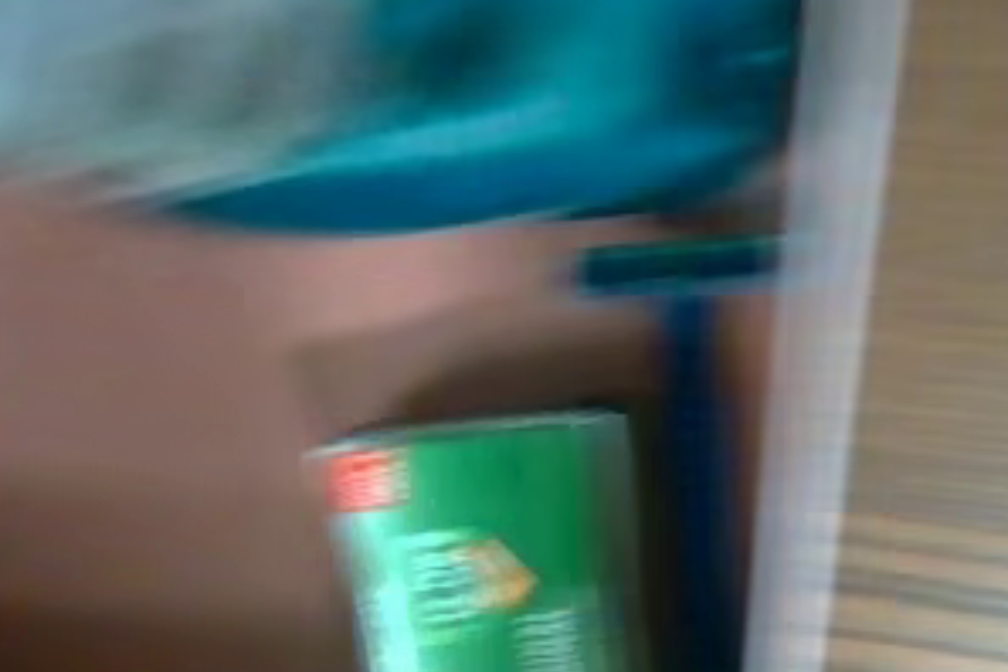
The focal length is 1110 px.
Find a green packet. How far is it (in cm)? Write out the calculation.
Pixel: (480, 504)
Edge pixels: (364, 654), (634, 622)
Apparent size = √((634 − 364)² + (654 − 622)²) = 272 px
Physical size ≈ 5.3 cm
Distance = focal length × physical size / apparent size = 1110 × 5.3 / 272 = 21.6 cm
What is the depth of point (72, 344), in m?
0.234
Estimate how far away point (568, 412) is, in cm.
22.6
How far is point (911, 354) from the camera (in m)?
0.217
